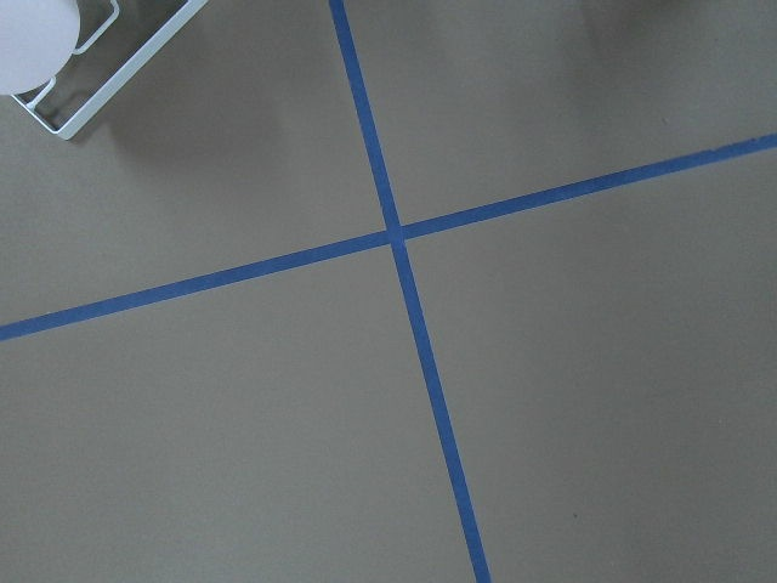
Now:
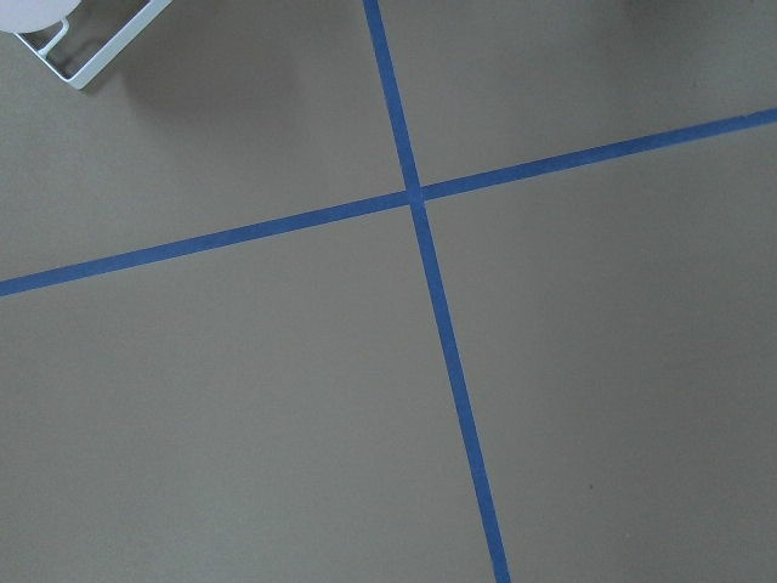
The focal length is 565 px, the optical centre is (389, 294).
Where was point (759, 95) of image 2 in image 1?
[726, 129]
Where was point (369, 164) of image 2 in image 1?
[351, 205]
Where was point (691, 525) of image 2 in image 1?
[674, 549]
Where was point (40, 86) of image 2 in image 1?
[29, 138]
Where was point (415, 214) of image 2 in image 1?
[396, 252]
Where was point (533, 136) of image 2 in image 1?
[509, 175]
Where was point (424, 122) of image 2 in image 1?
[403, 163]
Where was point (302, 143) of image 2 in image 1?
[285, 187]
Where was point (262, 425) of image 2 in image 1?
[252, 463]
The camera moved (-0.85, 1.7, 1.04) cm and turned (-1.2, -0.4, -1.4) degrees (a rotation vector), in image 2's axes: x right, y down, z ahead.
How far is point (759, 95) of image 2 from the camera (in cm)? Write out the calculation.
In image 1: (726, 129)
Lens distortion: small
Without the rotation = (726, 129) rotated by (1.2, 0.4, 1.4) degrees = (738, 124)
Parallax in y = 124 − 95 = 29 px
Pixels from centre = 124 − 294 = -170 px
Depth = (focal length × move down − pixels from centre × move ahead) ÷ parallax = (565 × 1.7 − (-170) × 1.04) ÷ 29 = (960.5 − (-176.8)) ÷ 29 = 1137.3 ÷ 29 = 39.2 cm
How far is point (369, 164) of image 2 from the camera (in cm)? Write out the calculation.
In image 1: (351, 205)
Lens distortion: small
Without the rotation = (351, 205) rotated by (1.2, 0.4, 1.4) degrees = (357, 192)
Parallax in y = 192 − 164 = 28 px
Pixels from centre = 192 − 294 = -102 px
Depth = (focal length × move down − pixels from centre × move ahead) ÷ parallax = (565 × 1.7 − (-102) × 1.04) ÷ 28 = (960.5 − (-106.08)) ÷ 28 = 1066.58 ÷ 28 = 38.1 cm
